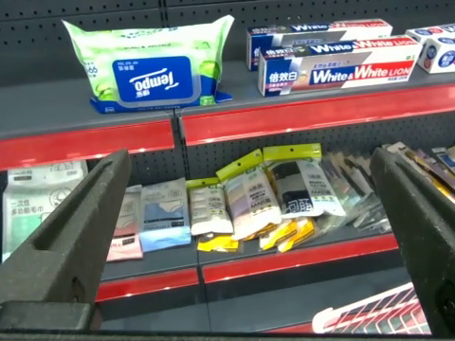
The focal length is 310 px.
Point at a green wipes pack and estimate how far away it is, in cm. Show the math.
Pixel: (153, 67)
Opposite edges: (84, 67), (220, 62)
Apparent span = sqrt((220 - 84)^2 + (67 - 62)^2) = 136 px
Real span ≈ 17.0 cm
Depth = focal length * real span / apparent span = 310 * 17.0 / 136 = 38.8 cm
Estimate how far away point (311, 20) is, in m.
0.658
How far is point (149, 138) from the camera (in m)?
0.431
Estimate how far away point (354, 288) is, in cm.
103.4
